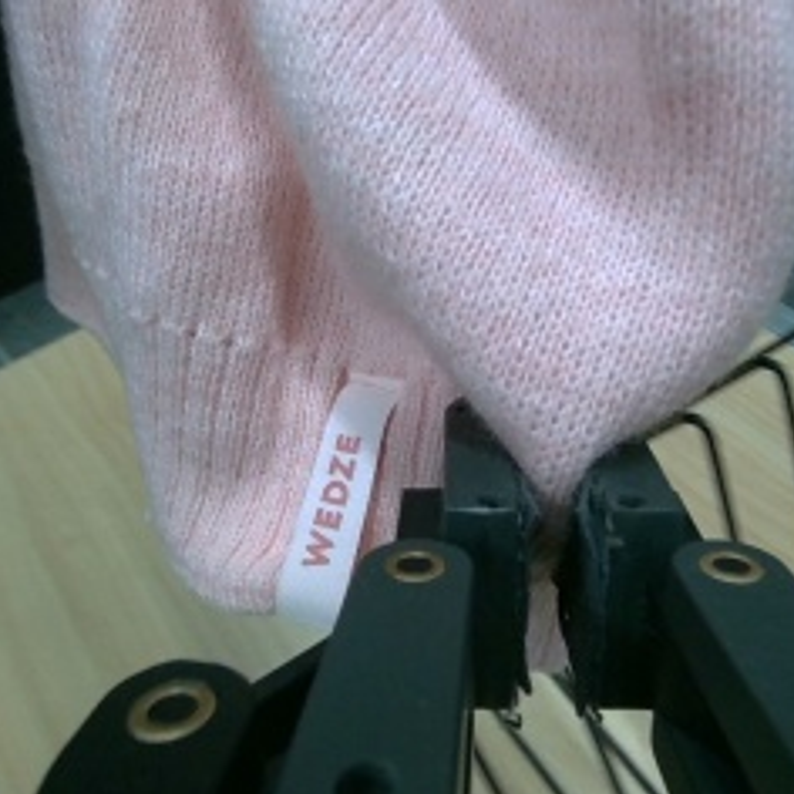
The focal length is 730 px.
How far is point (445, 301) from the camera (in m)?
0.089
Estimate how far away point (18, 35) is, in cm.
10.3
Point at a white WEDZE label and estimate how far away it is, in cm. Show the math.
Location: (321, 563)
Edge pixels: (304, 619), (369, 379)
Size in pixels = √((369 − 304)² + (619 − 379)²) = 249 px
Real size ≈ 4.1 cm
Depth = focal length × real size ÷ size in pixels = 730 × 4.1 ÷ 249 = 12.0 cm
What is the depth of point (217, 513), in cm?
12.3
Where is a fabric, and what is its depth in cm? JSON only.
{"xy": [449, 193], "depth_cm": 8.6}
